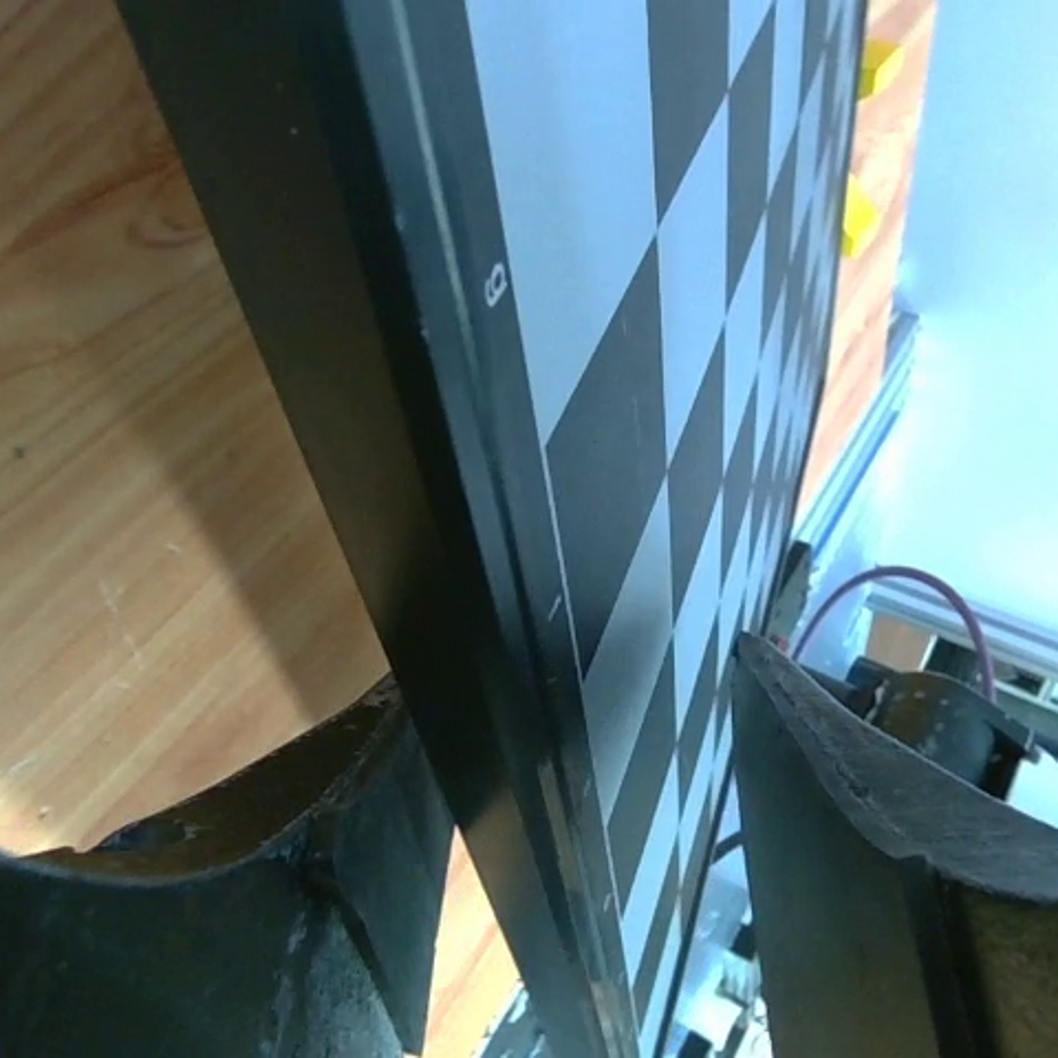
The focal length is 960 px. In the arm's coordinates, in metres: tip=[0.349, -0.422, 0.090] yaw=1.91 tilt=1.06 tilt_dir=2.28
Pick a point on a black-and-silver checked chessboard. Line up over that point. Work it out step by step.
Black-and-silver checked chessboard: at (666, 104)
Where the gripper would land: (601, 649)
Offset right in the image ~ 0.006 m
Offset up in the image ~ 0.078 m
Image right, in the arm's axes = (cos(yaw), sin(yaw)) = (cos(1.91), sin(1.91)) = (-0.333, 0.943)
Image up, in the arm's axes = (-sin(yaw), cos(yaw)) = (-0.943, -0.333)
Move = offset right * image right + offset up * image up = 0.006 * (-0.333, 0.943) + 0.078 * (-0.943, -0.333) = (-0.076, -0.020) m
New position = tip + move = (0.349, -0.422) + (-0.076, -0.020) = (0.273, -0.442) m
Distance to move = sqrt((-0.076)**2 + (-0.020)**2) = 0.079 m
Lined up already (within 0.02 m)? 0.079 >= 0.02, so no
